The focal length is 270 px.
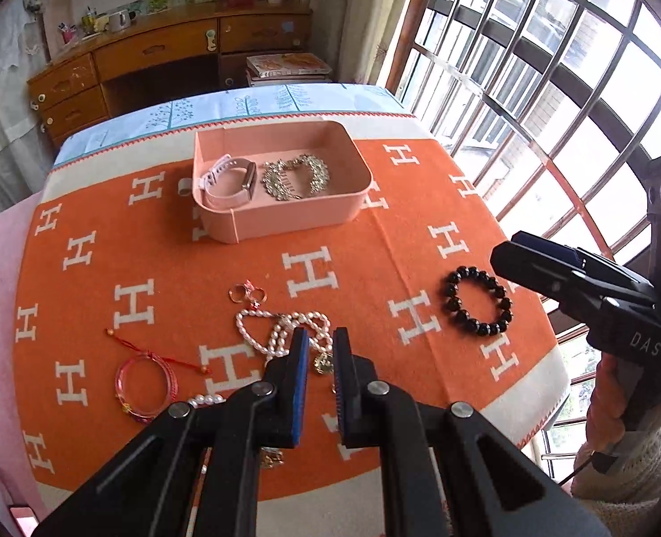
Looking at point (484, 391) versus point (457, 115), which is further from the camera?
point (457, 115)

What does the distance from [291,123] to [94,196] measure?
0.895ft

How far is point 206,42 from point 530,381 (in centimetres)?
122.6

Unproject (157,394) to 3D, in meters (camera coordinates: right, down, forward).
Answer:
(-0.142, 0.106, 0.175)

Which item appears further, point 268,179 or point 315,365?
point 268,179

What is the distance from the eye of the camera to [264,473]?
165mm

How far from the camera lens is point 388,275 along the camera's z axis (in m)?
0.27

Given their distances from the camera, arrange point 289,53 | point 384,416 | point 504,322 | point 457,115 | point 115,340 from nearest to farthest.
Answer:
point 384,416, point 115,340, point 504,322, point 457,115, point 289,53

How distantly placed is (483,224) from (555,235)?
0.32 m

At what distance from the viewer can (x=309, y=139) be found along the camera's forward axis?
0.32m

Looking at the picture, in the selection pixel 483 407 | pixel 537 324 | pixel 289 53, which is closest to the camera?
pixel 483 407

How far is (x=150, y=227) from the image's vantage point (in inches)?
9.55

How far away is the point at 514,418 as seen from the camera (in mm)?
214

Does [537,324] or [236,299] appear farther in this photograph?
[537,324]

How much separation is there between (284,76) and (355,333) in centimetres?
79.0

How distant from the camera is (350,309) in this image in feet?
0.80

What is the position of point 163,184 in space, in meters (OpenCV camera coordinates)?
(-0.198, -0.099, 0.270)

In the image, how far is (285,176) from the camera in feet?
0.96

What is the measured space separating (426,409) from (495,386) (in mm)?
231

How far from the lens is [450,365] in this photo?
233 mm

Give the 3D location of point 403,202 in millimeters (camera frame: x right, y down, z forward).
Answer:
(89, -80, 318)

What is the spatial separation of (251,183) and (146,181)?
14.5 cm

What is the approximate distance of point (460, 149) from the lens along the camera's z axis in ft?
2.20
